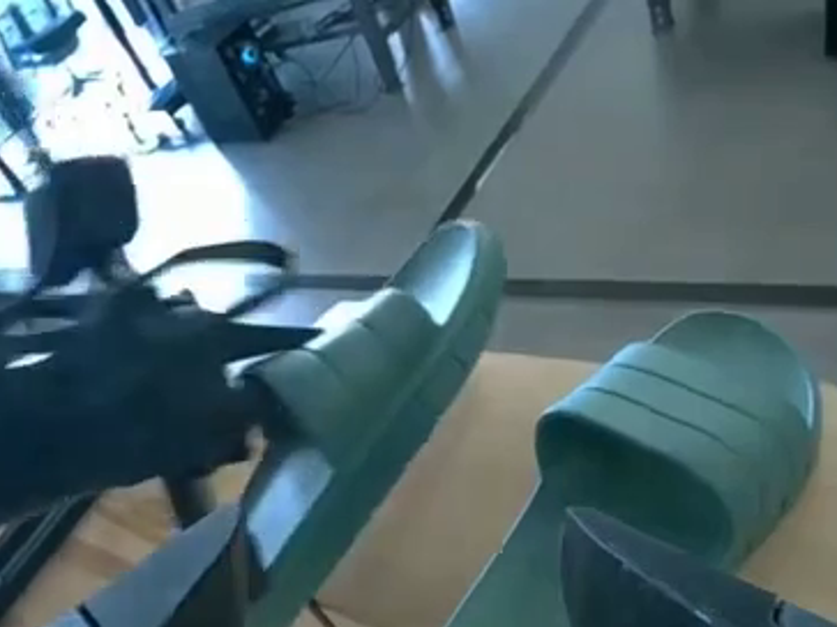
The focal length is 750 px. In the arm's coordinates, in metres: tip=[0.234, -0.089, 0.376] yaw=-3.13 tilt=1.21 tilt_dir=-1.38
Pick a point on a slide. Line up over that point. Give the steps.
Slide: at (379, 379)
Going straight down, the gripper lands: below the picture
Offset right in the picture ≈ -0.049 m
Offset up in the picture ≈ 0.169 m
Picture right, in the arm's axes = (cos(yaw), sin(yaw)) = (cos(-3.13), sin(-3.13)) = (-1.000, -0.012)
Picture up, in the arm's axes = (-sin(yaw), cos(yaw)) = (0.012, -1.000)
Move = offset right * picture right + offset up * picture up = -0.049 * (-1.000, -0.012) + 0.169 * (0.012, -1.000) = (0.051, -0.168) m
New position = tip + move = (0.234, -0.089) + (0.051, -0.168) = (0.285, -0.257) m
Length of the move = sqrt(0.051^2 + (-0.168)^2) = 0.176 m
Already lined up (within 0.02 m)? 0.176 >= 0.02, so no
